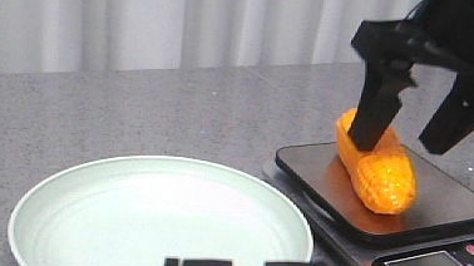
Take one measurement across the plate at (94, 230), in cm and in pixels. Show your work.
True size ≈ 19.2 cm
Edges: (14, 255), (305, 221)
Size in the image = sqrt((305 - 14)^2 + (255 - 221)^2) = 293 px
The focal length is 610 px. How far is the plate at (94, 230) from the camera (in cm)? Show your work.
Depth = focal length * true size / size in the image = 610 * 19.2 / 293 = 40.0 cm
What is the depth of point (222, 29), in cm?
84.5
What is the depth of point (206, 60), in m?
0.85
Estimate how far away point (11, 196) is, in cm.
47.5
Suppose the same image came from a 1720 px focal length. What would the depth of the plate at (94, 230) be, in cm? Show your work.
Depth = focal length * true size / size in the image = 1720 * 19.2 / 293 = 112.7 cm
